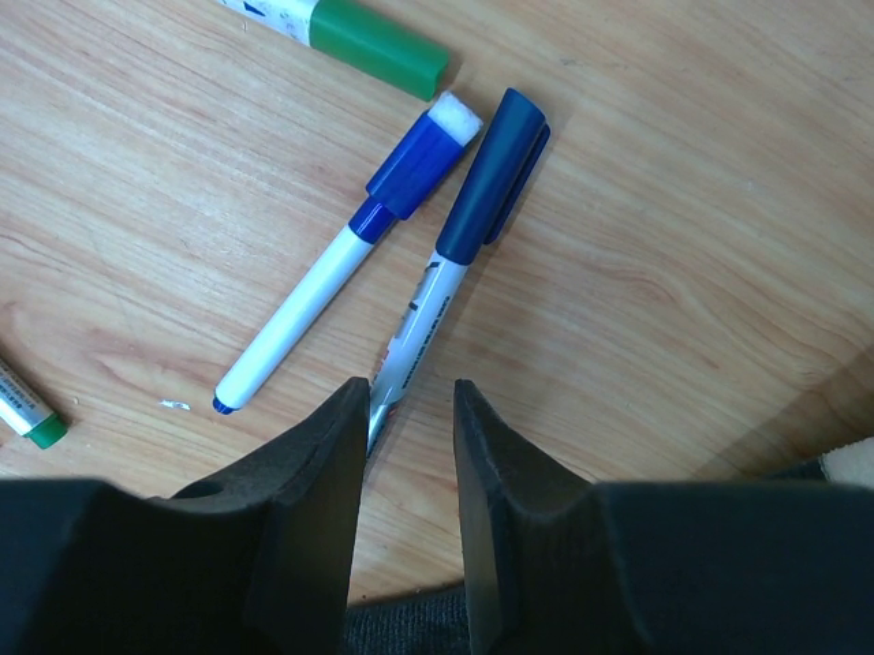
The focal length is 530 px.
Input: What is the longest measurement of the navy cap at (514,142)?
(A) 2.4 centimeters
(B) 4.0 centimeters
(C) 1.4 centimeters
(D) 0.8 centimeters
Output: B
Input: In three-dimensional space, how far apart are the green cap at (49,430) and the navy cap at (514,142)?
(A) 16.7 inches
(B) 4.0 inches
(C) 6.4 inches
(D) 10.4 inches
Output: C
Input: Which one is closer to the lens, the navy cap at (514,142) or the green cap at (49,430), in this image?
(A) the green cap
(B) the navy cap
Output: B
